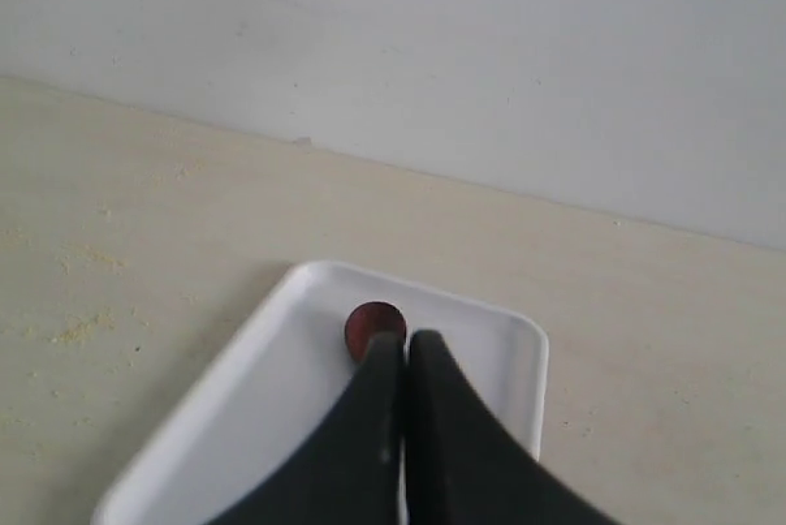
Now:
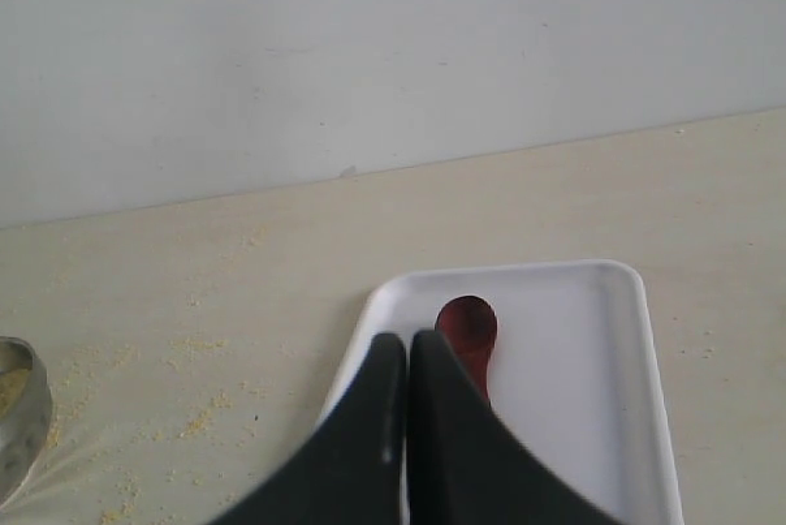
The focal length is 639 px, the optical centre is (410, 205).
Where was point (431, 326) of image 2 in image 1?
[343, 320]
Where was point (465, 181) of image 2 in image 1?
[412, 194]
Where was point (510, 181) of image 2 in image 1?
[455, 210]
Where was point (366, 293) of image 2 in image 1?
[285, 266]
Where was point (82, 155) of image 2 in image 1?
[36, 18]
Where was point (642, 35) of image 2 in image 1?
[619, 125]
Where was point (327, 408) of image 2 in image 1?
[219, 367]
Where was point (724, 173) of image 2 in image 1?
[644, 275]
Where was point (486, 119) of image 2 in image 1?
[452, 143]
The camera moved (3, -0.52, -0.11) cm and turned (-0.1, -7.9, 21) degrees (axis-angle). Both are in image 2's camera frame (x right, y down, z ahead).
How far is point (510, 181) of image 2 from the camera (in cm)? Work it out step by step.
Same point in image 1: (455, 210)
Lens distortion: small
Corrected for the turn = (455, 210) rotated by (0.1, 7.9, -21) degrees = (542, 176)
Disparity in x = 542 − 510 = 32 px
Pixels from centre = 542 − 410 = 132 px
Depth = (focal length × move right − pixels from centre × move ahead) ÷ disparity = (639 × 3 − 132 × (-0.11)) ÷ 32 = (1917 − (-14.52)) ÷ 32 = 1931.52 ÷ 32 = 60.4 cm
